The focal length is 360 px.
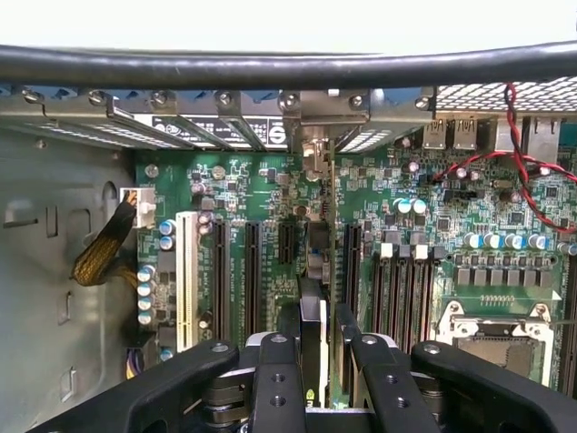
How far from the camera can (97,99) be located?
0.362 feet

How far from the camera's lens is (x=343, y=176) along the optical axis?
22.2 cm

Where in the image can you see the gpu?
(314, 270)

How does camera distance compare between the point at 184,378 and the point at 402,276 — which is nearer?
the point at 184,378

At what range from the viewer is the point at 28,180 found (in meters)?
0.14

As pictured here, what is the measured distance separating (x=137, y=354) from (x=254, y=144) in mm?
140

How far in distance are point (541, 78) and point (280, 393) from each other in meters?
0.09

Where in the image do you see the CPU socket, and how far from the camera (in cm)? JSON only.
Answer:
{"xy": [497, 349], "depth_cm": 22.7}

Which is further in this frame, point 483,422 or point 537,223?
point 537,223

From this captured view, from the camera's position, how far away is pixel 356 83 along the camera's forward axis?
0.250 ft

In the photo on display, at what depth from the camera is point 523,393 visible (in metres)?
0.08

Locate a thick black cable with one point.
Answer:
[270,66]

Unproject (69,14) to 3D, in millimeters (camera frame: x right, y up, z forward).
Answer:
(-42, 39, 69)

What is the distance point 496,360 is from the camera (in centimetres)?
22.7

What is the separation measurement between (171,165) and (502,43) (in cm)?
19.3

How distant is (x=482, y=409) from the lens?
0.09 metres

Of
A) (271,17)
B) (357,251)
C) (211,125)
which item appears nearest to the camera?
(271,17)

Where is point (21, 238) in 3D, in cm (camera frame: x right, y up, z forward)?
(-10.7, -0.9, 14.1)

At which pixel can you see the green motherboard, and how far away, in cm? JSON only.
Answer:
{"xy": [261, 189], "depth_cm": 22.4}

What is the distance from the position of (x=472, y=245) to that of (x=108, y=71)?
0.21m

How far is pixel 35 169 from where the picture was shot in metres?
0.15
